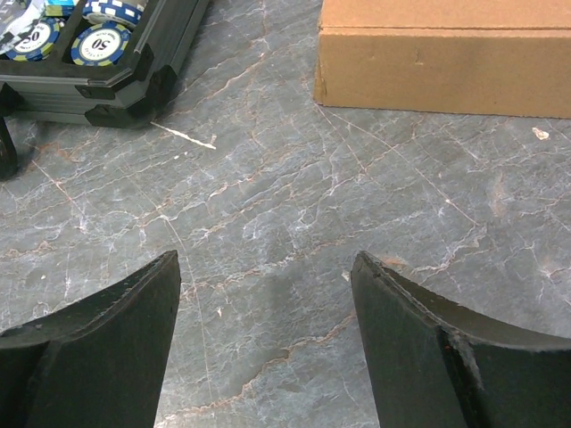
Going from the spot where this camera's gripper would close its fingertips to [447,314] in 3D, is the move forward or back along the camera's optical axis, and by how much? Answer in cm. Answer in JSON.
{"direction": "back", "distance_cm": 6.2}

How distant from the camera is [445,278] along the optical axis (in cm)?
20.5

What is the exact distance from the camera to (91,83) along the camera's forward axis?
224 millimetres

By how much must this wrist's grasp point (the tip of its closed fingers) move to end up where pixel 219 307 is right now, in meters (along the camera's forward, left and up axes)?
(0.066, 0.029, -0.035)

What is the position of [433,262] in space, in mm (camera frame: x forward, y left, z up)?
(210, -79, -26)

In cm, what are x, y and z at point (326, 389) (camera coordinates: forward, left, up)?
(19.1, -2.0, -8.7)

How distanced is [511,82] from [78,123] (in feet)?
0.907

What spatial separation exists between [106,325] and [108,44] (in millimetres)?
224

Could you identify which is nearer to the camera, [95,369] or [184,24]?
[95,369]

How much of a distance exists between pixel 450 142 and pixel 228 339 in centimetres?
17.4

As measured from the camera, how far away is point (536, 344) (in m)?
0.064

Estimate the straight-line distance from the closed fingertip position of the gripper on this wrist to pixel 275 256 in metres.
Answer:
0.074

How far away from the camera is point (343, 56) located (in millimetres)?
218

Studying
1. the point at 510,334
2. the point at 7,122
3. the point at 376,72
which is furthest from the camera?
the point at 7,122

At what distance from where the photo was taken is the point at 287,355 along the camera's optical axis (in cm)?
20.0

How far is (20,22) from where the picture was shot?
24.7 centimetres

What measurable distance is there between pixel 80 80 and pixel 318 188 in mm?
157

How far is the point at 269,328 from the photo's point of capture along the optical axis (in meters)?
0.206

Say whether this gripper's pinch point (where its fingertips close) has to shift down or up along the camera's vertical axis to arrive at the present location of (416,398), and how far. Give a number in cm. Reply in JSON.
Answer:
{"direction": "down", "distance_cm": 2.4}

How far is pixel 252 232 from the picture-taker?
23.1 cm

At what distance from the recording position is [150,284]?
0.108 meters

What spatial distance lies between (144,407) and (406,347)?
2.85 inches

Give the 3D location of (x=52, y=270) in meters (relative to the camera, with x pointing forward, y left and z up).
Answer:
(0.239, 0.149, -0.036)

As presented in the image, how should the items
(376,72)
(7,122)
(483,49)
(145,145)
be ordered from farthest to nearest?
(7,122) → (145,145) → (376,72) → (483,49)

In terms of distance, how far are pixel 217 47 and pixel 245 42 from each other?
0.075 feet

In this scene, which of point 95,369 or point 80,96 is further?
point 80,96

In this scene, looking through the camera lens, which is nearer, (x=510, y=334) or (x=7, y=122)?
(x=510, y=334)
